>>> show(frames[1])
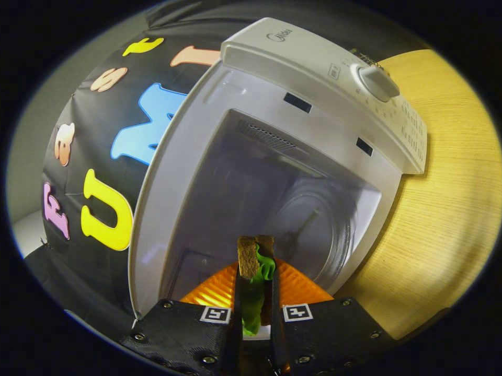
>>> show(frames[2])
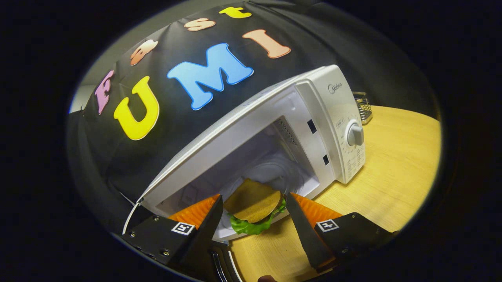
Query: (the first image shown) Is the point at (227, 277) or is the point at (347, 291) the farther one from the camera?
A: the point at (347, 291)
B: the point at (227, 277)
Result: A
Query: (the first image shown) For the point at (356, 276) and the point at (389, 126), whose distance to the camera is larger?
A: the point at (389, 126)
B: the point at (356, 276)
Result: B
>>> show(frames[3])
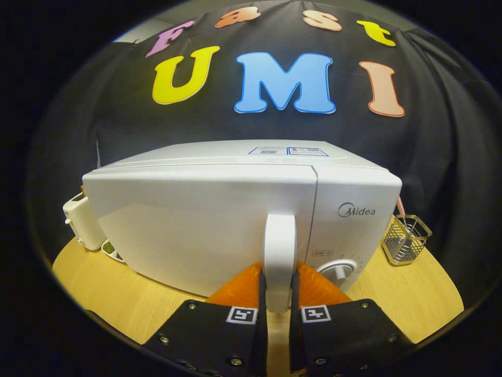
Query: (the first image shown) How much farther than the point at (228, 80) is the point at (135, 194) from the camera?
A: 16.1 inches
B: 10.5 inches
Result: A
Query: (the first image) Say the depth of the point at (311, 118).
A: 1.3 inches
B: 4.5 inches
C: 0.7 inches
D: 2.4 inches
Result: B
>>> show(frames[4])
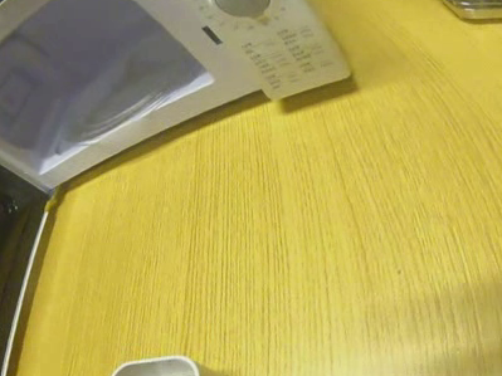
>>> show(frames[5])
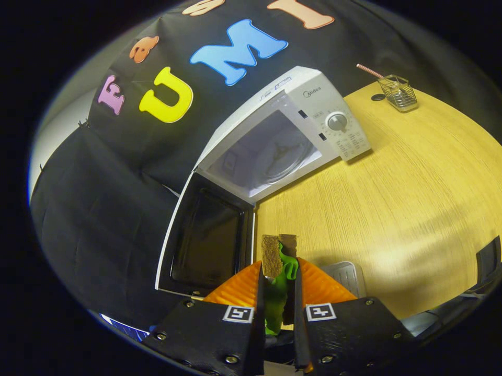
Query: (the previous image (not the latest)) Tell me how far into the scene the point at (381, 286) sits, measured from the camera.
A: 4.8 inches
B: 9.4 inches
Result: B
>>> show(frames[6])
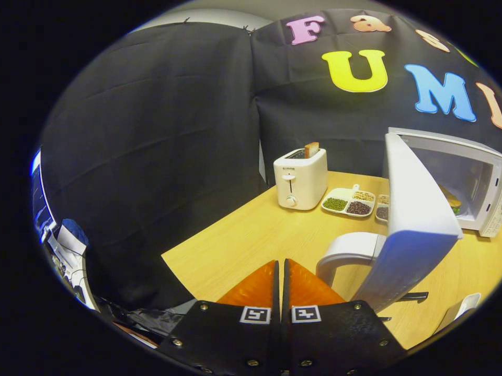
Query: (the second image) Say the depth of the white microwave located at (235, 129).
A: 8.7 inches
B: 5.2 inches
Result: B
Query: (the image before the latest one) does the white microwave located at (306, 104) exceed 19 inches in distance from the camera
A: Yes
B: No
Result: B
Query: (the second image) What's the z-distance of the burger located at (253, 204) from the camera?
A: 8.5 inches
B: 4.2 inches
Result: A
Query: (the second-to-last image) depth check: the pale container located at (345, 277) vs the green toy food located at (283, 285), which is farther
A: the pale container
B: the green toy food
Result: A
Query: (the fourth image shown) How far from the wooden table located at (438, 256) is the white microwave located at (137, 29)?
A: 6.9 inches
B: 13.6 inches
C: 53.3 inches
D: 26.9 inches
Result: B
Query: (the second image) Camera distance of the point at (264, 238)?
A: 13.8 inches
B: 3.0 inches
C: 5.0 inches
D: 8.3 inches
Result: D
